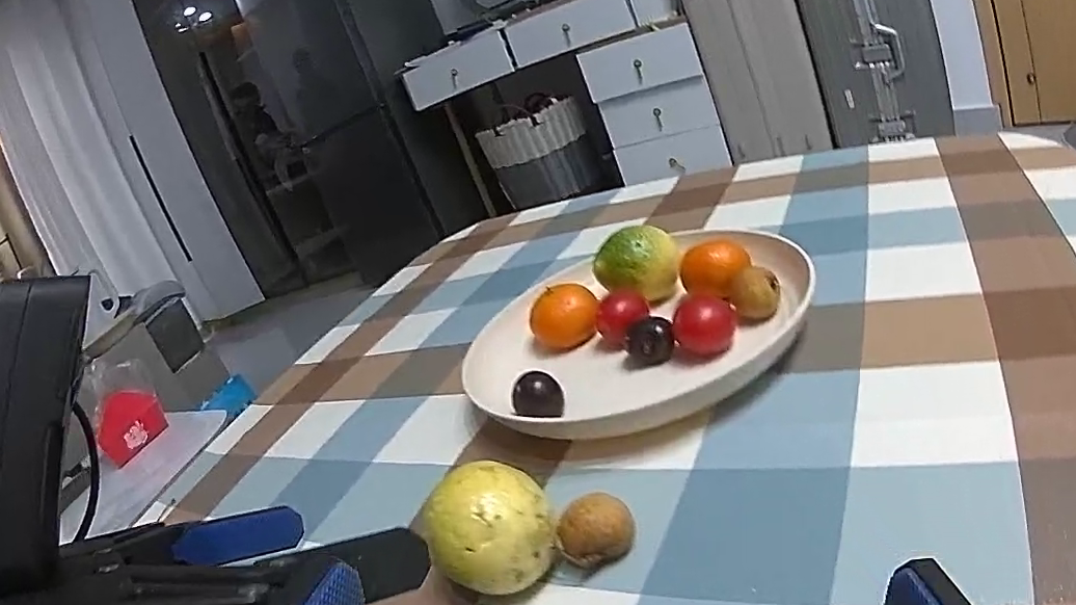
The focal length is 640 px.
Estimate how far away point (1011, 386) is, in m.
0.24
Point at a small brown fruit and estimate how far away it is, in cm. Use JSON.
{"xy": [595, 527], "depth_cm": 23.0}
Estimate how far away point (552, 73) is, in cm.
218.9
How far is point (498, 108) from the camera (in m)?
2.33
